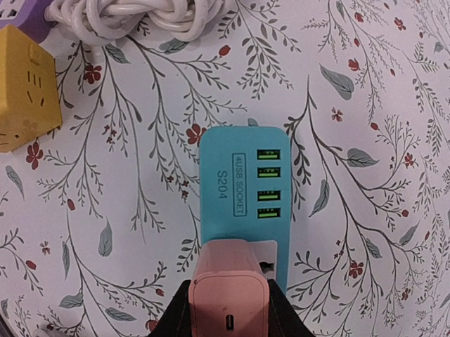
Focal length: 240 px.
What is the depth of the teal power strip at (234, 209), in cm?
12.7
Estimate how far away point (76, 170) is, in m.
0.14
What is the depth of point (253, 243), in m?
0.12
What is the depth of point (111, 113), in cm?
14.4
